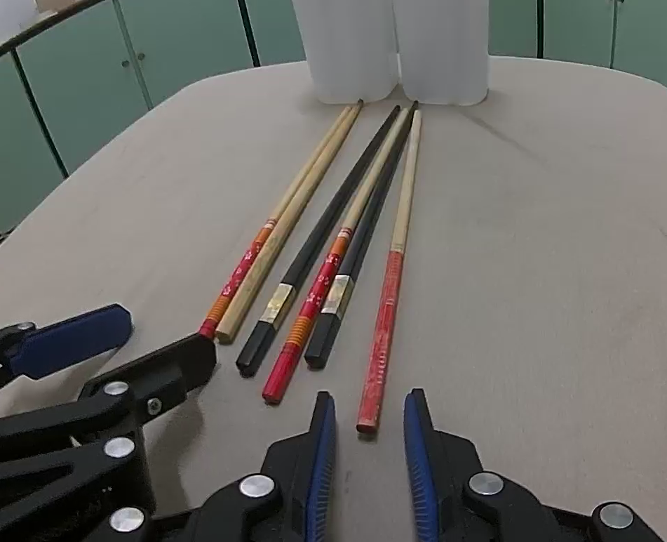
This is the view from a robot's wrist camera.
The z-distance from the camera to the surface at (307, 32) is 29.8 cm.
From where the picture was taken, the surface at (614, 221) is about 17.0 cm away.
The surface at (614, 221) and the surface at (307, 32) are 25.5 cm apart.
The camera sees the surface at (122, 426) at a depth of 9.5 cm.
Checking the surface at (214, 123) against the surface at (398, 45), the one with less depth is the surface at (398, 45).
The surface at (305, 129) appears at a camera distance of 30.1 cm.
